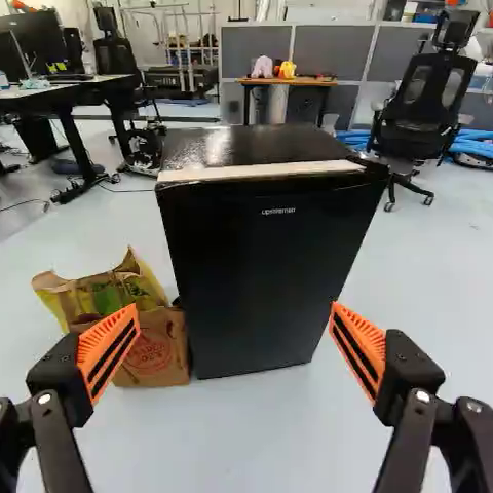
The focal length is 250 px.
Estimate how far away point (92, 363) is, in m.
0.126
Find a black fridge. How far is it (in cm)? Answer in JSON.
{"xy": [268, 258], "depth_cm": 57.0}
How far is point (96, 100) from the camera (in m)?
1.875
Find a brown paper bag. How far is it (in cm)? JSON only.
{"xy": [155, 352], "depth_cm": 86.2}
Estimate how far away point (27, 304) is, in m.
1.213
